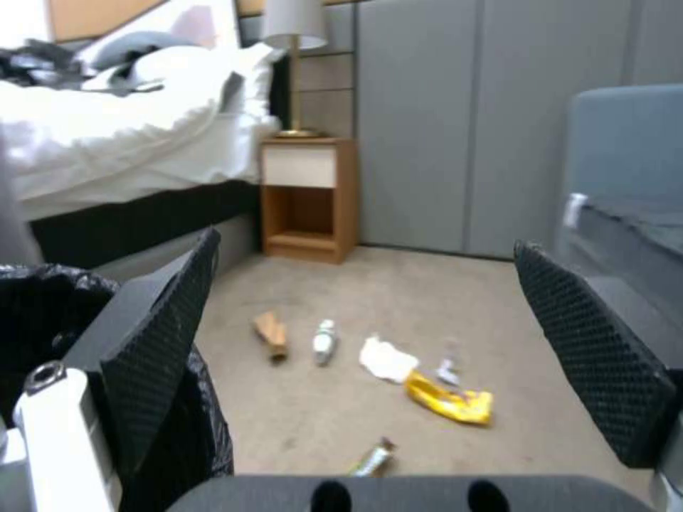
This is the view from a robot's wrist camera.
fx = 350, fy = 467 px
Estimate depth: pixel (388, 280).

1.42 m

Estimate depth: pixel (181, 109).

1.15 m

Estimate depth: pixel (42, 215).

0.83 m

